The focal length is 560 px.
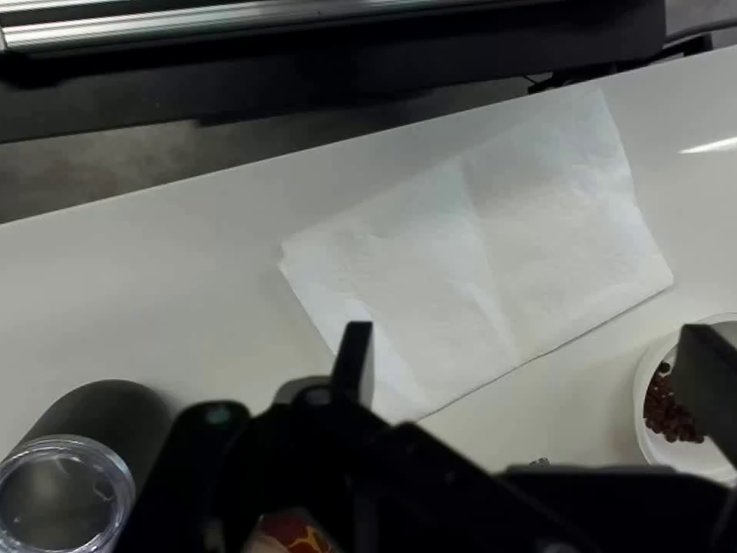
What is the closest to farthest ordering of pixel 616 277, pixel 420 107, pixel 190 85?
pixel 190 85 → pixel 616 277 → pixel 420 107

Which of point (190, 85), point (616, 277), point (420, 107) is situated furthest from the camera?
point (420, 107)

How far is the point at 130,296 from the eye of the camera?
1.449ft

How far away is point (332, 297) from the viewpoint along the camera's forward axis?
0.446 meters

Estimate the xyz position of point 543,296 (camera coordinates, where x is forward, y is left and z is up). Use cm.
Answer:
(46.3, -14.7, -1.7)

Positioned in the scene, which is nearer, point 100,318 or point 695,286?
point 100,318

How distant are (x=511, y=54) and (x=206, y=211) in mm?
271

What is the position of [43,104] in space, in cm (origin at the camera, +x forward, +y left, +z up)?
(43.2, 23.5, 12.5)

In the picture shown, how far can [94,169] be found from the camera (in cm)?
126.2

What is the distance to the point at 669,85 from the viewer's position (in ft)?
1.443

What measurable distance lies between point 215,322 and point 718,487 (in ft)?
1.316

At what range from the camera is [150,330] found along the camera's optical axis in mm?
447

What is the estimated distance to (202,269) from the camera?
44.1cm

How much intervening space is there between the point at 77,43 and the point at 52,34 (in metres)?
0.015

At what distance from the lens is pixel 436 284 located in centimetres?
45.3

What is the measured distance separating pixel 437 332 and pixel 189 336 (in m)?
0.195

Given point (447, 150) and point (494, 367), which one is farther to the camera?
point (494, 367)

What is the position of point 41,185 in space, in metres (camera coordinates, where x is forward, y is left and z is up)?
(1.262, 0.690, 0.193)

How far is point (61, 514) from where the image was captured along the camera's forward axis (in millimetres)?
349

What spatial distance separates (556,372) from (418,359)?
4.92 inches

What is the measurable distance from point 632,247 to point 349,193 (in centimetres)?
24.3

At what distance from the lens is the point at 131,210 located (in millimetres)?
430

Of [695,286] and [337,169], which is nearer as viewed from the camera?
[337,169]
